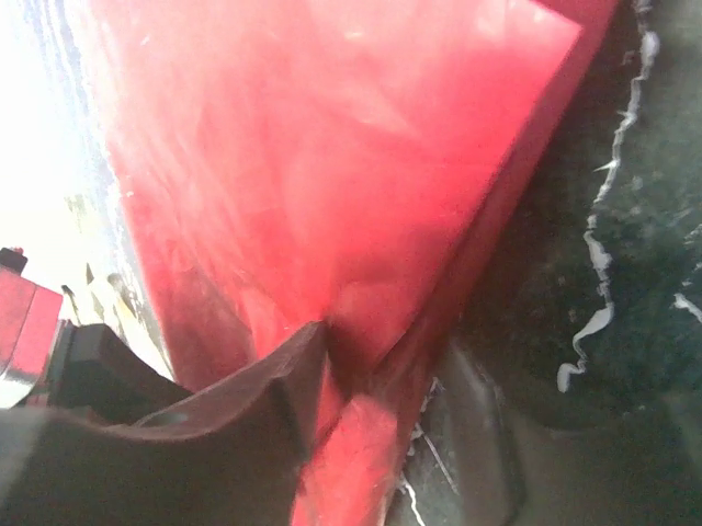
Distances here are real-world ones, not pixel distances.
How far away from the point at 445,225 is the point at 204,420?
0.240ft

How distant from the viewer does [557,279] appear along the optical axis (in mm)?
117

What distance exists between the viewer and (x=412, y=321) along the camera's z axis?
0.13 meters

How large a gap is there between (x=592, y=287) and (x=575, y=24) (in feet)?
0.19

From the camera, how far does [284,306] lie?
0.19 meters

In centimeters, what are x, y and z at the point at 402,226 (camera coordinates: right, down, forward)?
(1.4, -1.0, 12.9)

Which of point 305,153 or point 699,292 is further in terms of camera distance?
point 305,153

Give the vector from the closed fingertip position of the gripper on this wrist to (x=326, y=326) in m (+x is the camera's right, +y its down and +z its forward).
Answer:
(-0.012, 0.002, 0.009)

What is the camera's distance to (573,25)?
8.8cm

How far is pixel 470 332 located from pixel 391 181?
0.177ft

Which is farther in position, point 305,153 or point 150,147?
point 150,147

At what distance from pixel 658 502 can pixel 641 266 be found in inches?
3.23

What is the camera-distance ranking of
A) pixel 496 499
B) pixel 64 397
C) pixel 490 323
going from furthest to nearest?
pixel 64 397, pixel 490 323, pixel 496 499

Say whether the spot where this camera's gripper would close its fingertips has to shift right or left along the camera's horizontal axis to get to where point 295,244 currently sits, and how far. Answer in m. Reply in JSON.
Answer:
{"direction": "left", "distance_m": 0.023}

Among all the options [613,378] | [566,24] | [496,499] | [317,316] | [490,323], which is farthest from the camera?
[317,316]

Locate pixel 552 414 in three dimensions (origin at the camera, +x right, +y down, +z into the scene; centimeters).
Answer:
(3.0, 2.3, 6.9)

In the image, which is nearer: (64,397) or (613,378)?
(613,378)

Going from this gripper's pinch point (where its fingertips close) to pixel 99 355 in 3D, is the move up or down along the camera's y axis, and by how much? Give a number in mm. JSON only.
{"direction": "down", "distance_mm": 21}

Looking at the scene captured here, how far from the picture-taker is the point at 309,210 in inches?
6.19

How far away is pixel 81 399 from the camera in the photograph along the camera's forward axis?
21.6 cm

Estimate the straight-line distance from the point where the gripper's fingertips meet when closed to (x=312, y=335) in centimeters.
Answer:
2.7

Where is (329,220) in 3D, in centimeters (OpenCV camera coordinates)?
(-0.6, -1.3, 15.0)

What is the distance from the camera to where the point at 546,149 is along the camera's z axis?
0.11 meters

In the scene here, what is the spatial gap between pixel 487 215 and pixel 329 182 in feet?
0.17

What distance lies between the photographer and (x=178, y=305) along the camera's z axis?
26.9 centimetres

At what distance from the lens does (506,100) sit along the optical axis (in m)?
0.10

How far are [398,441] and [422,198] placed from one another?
84 millimetres
